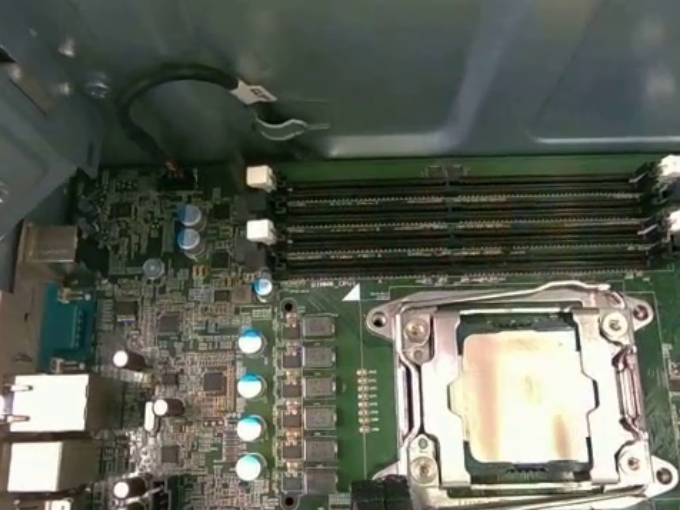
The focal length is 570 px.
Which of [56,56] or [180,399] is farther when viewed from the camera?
[180,399]

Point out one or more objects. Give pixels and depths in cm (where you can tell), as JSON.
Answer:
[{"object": "cpu cover", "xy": [427, 387], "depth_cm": 18.9}, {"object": "thin wire locking lever", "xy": [493, 293]}]

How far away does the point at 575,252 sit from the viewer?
0.673 feet

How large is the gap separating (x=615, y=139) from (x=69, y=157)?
0.187 m

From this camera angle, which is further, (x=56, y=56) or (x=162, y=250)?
(x=162, y=250)

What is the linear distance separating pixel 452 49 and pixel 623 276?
106 millimetres

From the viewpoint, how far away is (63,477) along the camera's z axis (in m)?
0.165

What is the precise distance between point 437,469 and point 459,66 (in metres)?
0.127

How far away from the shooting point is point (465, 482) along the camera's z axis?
18.0 centimetres

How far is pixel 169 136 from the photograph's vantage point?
0.643 ft

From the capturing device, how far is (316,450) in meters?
0.184

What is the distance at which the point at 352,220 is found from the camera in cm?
21.0

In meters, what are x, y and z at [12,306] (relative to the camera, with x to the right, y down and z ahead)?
(-0.102, 0.016, 0.175)

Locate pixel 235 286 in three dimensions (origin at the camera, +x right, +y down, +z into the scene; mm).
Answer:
(-38, 12, 206)

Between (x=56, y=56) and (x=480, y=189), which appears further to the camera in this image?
(x=480, y=189)

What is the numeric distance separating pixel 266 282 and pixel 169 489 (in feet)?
0.243

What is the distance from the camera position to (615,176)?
0.693 feet

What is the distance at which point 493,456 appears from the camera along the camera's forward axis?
0.592 ft
